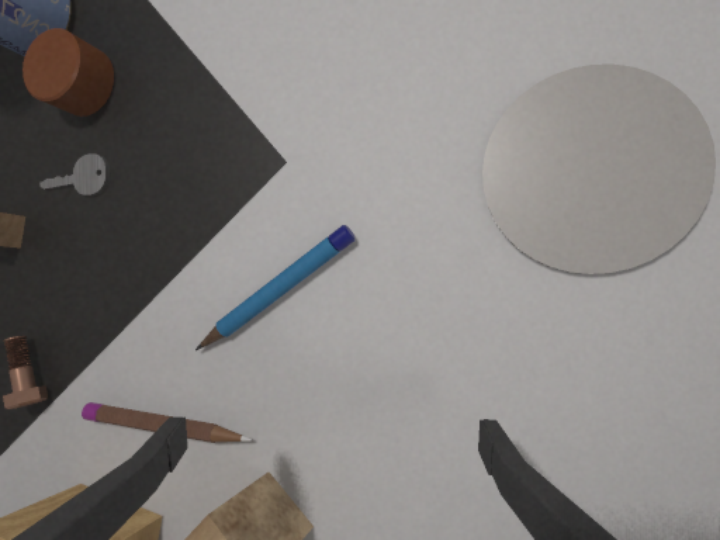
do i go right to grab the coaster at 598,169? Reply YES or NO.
YES
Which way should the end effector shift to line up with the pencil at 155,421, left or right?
Left
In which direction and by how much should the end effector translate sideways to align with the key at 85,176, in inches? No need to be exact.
6 in to the left
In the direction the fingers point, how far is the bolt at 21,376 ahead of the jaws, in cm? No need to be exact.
Roughly 11 cm
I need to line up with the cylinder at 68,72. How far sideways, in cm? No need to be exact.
15 cm to the left
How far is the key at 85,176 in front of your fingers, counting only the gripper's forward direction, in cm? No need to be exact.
Roughly 14 cm
